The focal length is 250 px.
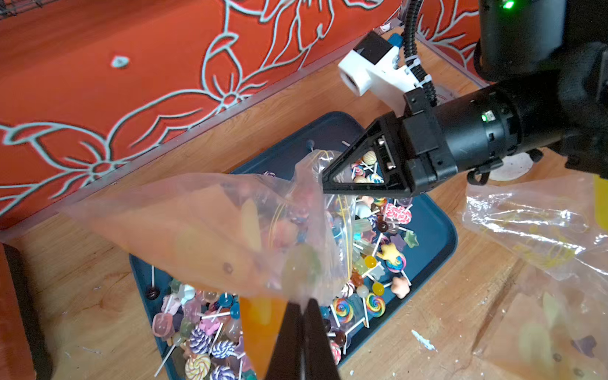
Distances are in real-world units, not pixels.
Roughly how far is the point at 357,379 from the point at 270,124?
0.354 meters

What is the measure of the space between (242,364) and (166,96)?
0.358 meters

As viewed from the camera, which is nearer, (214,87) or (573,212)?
(573,212)

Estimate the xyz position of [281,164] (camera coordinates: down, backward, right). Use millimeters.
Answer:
(-39, -390, -37)

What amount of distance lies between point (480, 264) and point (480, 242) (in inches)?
1.11

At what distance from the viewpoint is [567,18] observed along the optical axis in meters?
0.151

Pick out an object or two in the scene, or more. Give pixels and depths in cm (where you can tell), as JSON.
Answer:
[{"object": "clear plastic ziploc bag", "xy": [209, 226]}, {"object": "dark blue tray", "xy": [434, 226], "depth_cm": 35.6}]

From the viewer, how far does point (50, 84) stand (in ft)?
0.906

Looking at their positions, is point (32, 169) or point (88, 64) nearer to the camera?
point (88, 64)

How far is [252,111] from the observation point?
436 mm

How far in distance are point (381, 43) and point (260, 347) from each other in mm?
252

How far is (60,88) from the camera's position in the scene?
0.932ft

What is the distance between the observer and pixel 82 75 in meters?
0.288

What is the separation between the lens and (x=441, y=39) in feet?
1.810

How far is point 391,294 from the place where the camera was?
1.059 ft

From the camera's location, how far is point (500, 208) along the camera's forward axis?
299 mm

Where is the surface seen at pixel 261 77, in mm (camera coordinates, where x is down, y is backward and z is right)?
(-202, -457, -81)
